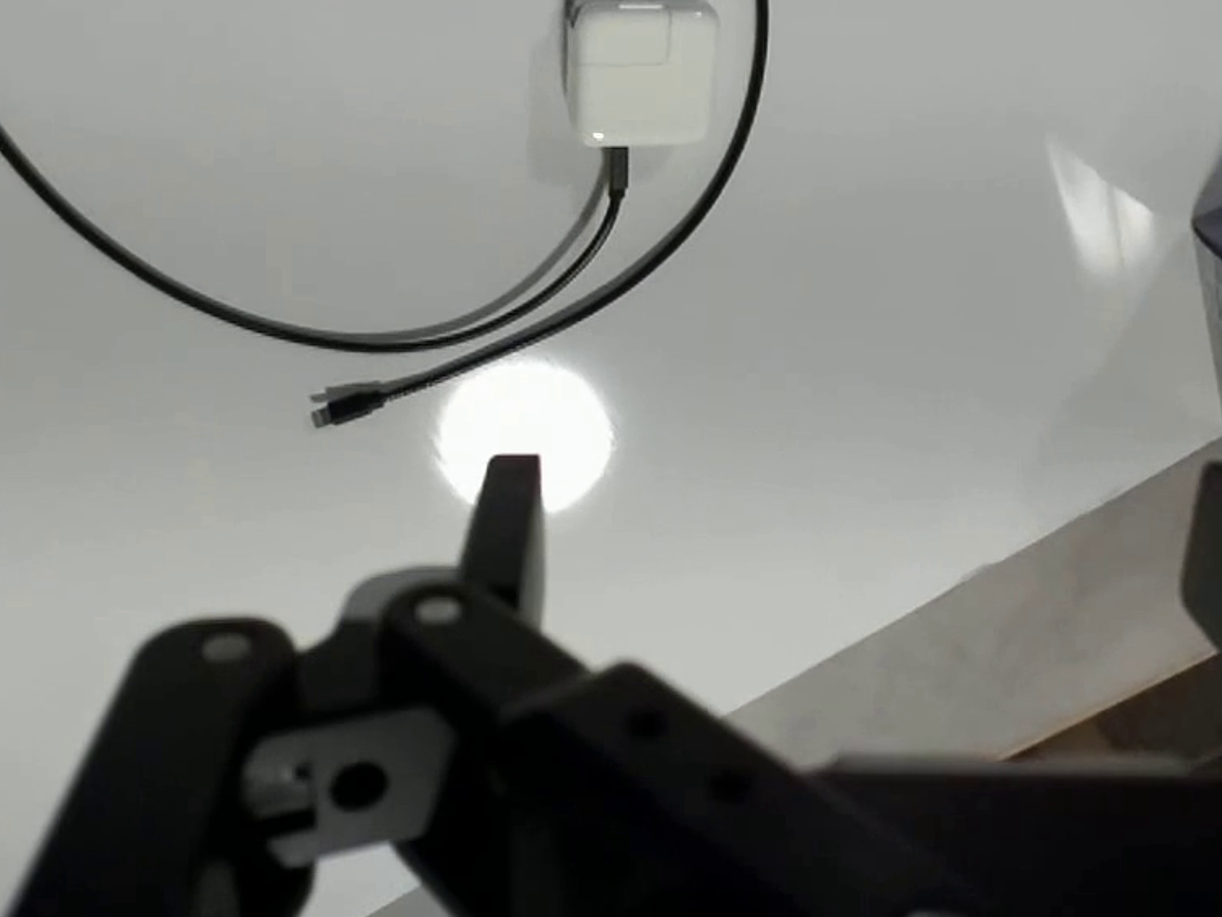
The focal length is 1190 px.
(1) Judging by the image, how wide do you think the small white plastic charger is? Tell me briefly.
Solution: Somewhere near 47 mm.
